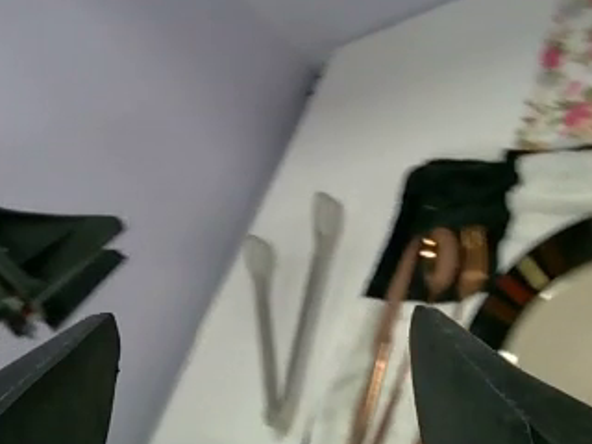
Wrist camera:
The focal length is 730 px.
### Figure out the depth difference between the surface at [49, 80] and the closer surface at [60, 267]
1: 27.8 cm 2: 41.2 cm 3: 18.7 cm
2

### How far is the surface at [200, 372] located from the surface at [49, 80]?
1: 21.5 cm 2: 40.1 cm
2

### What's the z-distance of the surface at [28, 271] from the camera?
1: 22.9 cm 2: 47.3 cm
2

